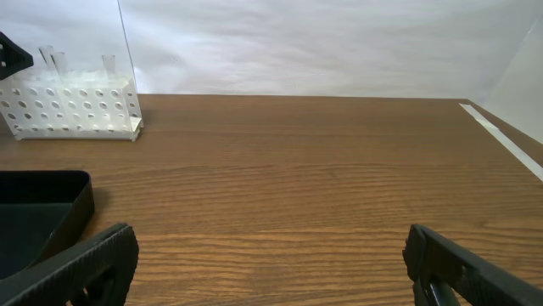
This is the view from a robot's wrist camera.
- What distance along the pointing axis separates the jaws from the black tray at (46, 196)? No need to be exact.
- That'd be 0.15 meters.
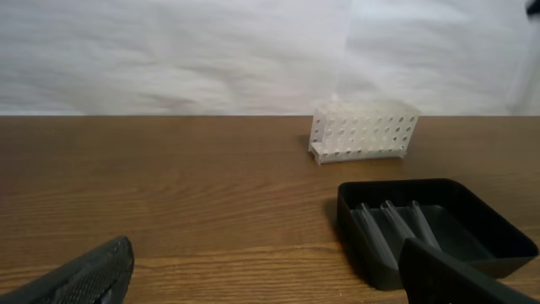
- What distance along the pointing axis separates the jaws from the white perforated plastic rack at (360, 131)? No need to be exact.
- That'd be 0.37 meters.
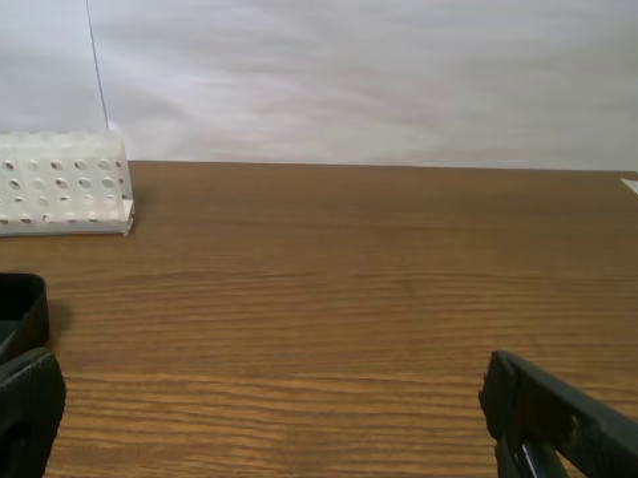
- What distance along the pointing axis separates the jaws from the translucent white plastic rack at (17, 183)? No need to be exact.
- That'd be 0.30 meters.
